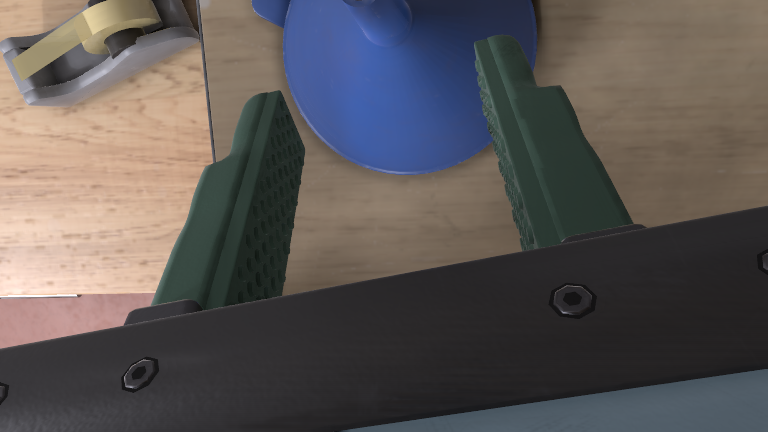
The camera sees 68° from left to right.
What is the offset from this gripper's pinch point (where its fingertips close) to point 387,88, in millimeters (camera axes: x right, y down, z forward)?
(1, -17, 61)

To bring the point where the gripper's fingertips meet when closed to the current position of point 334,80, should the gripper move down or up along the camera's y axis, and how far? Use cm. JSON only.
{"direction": "up", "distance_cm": 2.3}

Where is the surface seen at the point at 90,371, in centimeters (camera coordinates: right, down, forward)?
(-3.6, 1.9, 7.0)

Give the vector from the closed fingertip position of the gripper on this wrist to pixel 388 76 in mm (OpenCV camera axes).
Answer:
(2, -20, 55)

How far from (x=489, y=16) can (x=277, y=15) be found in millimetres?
102

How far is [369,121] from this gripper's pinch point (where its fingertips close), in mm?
84

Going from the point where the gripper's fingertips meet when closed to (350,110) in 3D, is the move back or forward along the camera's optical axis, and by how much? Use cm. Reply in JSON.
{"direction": "forward", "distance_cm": 8.3}

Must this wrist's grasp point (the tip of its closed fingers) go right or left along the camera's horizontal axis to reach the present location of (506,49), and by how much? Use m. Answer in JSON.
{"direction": "right", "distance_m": 0.028}

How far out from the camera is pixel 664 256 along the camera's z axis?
0.061 metres

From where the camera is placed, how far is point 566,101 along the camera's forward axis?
0.109 metres

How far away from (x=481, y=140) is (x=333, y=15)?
0.279 feet

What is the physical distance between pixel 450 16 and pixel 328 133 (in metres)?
0.082

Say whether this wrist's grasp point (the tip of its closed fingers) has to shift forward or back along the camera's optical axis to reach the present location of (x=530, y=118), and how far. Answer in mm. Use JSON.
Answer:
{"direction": "back", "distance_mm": 43}

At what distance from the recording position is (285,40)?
0.854 feet

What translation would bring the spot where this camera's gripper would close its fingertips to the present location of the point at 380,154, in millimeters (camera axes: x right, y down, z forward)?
(-2, 3, 103)

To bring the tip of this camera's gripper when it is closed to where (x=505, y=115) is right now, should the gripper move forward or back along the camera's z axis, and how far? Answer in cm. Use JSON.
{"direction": "back", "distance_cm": 3.8}

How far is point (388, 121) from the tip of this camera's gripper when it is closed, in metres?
0.080

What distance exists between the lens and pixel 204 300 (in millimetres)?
93

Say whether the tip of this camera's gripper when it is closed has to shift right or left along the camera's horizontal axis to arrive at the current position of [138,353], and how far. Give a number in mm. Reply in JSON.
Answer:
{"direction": "left", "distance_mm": 30}

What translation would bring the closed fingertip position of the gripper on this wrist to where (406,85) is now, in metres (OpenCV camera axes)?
(0.008, -0.017, 0.060)
